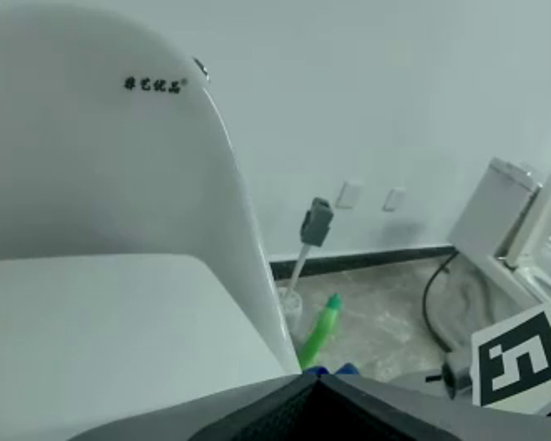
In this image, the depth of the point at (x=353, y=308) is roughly thirty-three inches.
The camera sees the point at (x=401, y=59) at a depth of twenty-three inches.
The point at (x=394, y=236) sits forty-one inches from the camera.
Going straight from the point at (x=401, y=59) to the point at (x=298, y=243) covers twenty-five inches.
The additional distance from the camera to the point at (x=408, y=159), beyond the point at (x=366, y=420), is twenty-nine inches.
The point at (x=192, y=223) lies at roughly eight inches from the camera.
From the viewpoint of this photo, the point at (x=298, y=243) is thirty-three inches away.
